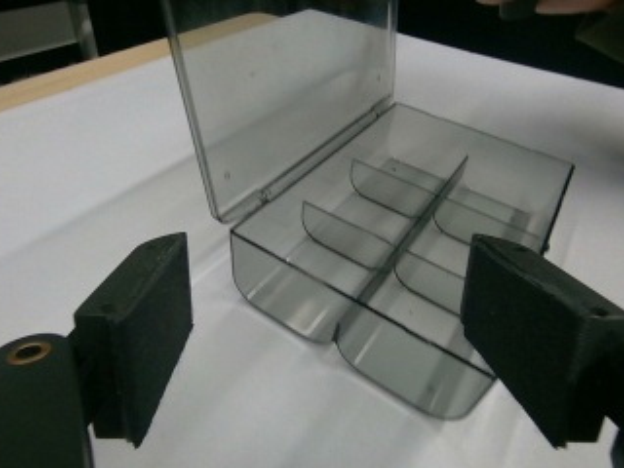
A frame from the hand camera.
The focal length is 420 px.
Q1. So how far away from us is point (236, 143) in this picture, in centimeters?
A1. 19.6 cm

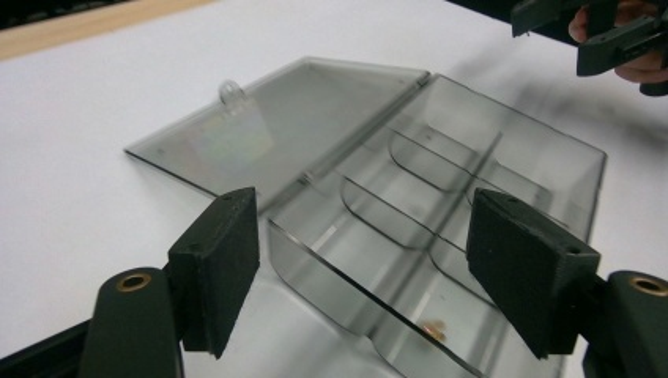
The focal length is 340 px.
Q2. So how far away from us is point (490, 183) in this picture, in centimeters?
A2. 24.7 cm

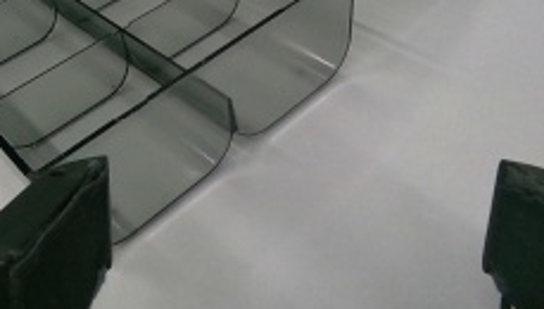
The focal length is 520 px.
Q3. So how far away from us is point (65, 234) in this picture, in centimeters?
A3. 7.2 cm

